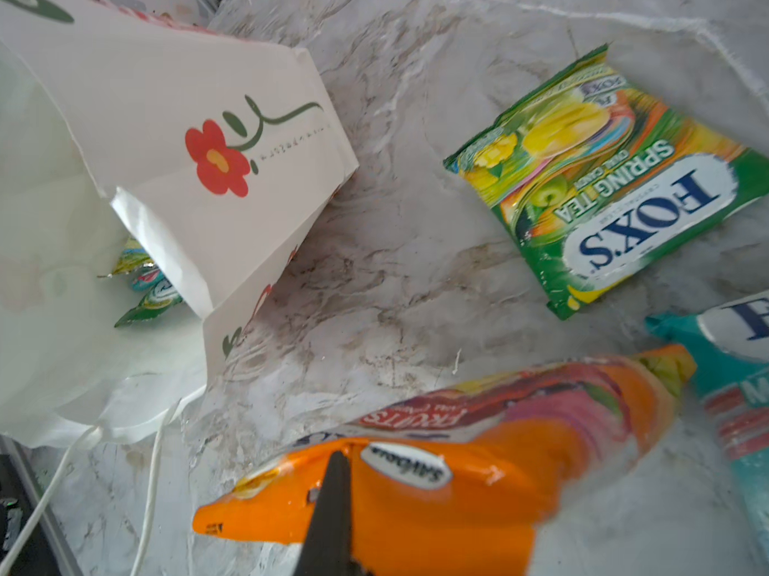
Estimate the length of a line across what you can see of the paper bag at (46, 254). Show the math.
True size ~ 22.8 cm
Opposite edges: (3, 432), (109, 4)
Apparent size = sqrt((109 - 3)**2 + (432 - 4)**2) = 441 px
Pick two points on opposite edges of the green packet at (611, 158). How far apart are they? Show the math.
True size ~ 13.9 cm
Opposite edges: (552, 78), (676, 247)
Apparent size = sqrt((676 - 552)**2 + (247 - 78)**2) = 210 px
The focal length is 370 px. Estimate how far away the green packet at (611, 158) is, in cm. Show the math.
Depth = focal length * true size / apparent size = 370 * 13.9 / 210 = 24.5 cm
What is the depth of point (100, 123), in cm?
13.9
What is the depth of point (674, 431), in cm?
19.7
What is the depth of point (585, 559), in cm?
19.5
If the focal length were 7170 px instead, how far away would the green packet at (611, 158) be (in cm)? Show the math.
Depth = focal length * true size / apparent size = 7170 * 13.9 / 210 = 474.6 cm
